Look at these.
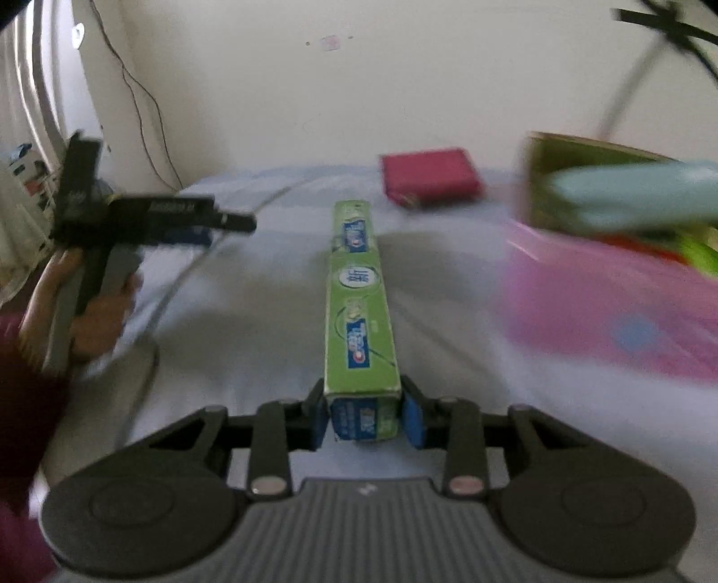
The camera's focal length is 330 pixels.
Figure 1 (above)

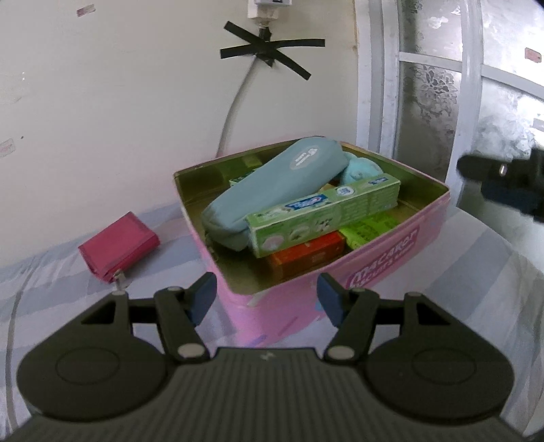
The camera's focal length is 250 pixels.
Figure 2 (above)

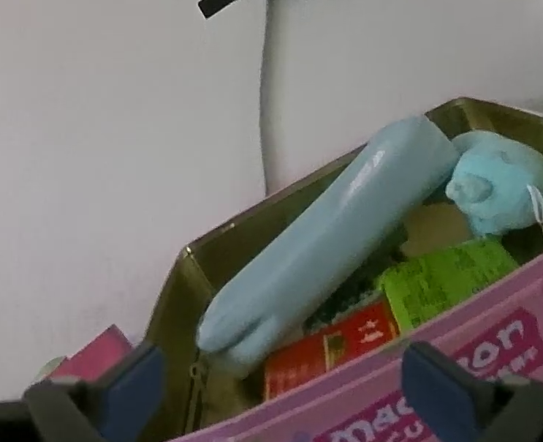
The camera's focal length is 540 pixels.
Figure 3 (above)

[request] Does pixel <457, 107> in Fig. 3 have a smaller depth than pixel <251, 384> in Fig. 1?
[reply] no
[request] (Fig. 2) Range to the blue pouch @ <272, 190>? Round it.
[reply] 31 cm
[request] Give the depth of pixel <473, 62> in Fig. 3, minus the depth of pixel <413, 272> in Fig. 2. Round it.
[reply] 26 cm
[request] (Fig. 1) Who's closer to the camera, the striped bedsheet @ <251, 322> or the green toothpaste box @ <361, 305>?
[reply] the green toothpaste box
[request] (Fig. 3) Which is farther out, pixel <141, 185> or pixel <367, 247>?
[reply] pixel <141, 185>
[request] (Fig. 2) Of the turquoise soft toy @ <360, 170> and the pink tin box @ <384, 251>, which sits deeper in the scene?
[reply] the turquoise soft toy
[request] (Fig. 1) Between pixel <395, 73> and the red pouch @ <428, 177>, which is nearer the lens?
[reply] the red pouch @ <428, 177>
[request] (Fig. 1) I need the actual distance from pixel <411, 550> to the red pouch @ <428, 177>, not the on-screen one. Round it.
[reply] 32 cm
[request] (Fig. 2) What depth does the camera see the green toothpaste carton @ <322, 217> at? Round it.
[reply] 27 cm
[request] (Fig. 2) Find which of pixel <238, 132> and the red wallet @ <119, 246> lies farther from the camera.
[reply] pixel <238, 132>
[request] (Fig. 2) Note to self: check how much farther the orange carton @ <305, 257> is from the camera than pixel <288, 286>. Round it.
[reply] 9 cm
